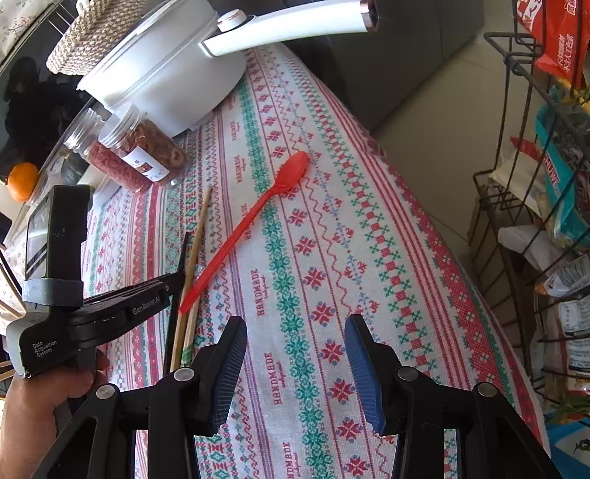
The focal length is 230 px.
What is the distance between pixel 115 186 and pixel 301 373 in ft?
1.364

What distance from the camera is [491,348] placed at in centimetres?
13.5

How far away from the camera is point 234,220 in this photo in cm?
26.3

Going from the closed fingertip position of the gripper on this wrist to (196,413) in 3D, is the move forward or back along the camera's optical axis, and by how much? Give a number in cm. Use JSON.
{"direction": "back", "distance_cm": 6.8}

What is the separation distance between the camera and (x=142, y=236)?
1.042 ft

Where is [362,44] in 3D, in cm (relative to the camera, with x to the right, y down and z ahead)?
(12.6, -38.9, 39.9)

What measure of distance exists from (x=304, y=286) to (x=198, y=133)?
288mm

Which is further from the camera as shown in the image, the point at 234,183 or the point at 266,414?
the point at 234,183

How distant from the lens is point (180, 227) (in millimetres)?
294

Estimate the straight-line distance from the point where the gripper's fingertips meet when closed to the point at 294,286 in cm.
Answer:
8.2

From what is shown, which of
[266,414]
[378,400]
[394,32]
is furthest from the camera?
[394,32]

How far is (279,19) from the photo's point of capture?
0.211 m

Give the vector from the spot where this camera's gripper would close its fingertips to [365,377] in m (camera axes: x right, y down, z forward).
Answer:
(0.023, 0.007, -0.047)

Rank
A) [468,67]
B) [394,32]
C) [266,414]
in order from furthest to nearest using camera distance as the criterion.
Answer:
[468,67] → [394,32] → [266,414]

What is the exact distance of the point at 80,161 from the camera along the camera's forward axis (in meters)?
0.337

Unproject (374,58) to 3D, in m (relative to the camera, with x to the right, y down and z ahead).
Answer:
(0.159, -0.387, 0.436)

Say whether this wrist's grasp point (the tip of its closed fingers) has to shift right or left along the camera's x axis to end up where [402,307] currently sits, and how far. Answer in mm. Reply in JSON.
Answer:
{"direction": "right", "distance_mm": 70}

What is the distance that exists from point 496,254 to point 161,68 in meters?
0.471

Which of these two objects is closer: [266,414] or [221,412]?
[221,412]

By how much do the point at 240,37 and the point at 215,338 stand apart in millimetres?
323

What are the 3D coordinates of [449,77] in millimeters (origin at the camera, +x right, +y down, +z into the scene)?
(469, -521, 609)

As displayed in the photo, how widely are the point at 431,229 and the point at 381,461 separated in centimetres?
17.0

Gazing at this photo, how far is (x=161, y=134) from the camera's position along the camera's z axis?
0.918 feet

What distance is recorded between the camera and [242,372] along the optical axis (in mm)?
199

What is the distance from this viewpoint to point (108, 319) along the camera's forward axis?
0.393 ft

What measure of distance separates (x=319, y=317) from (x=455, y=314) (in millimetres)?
97

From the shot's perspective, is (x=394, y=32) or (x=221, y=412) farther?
(x=394, y=32)
